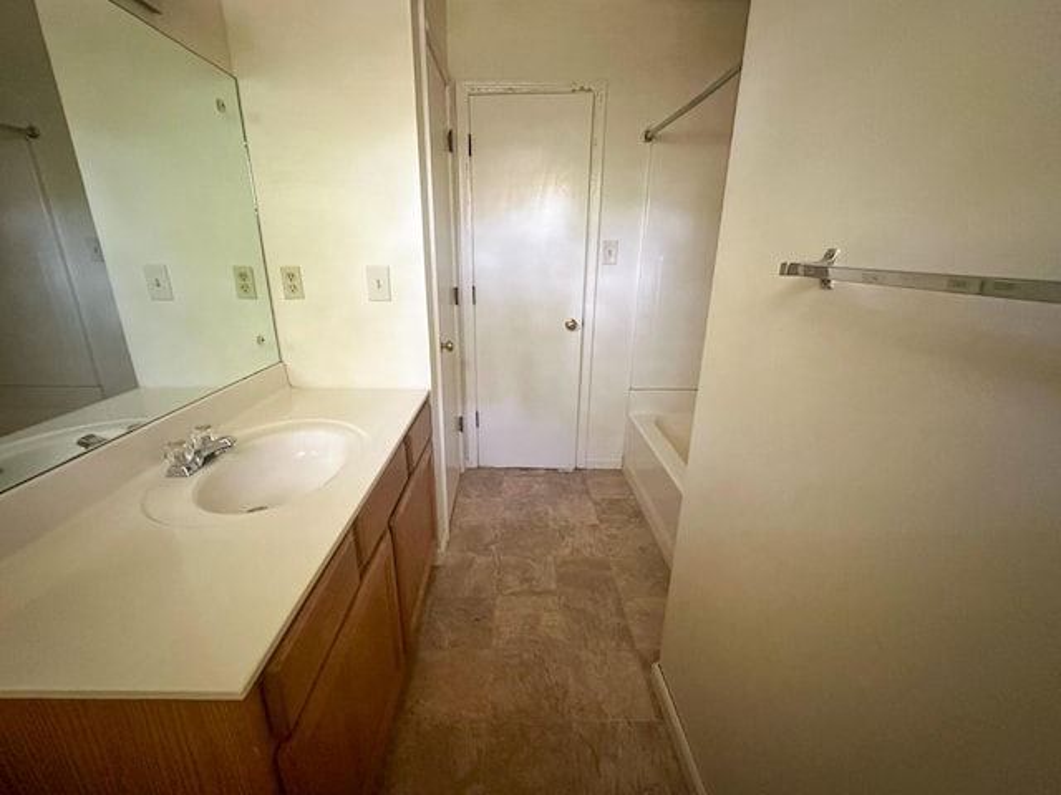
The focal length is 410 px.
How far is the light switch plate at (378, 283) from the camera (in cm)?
148.4
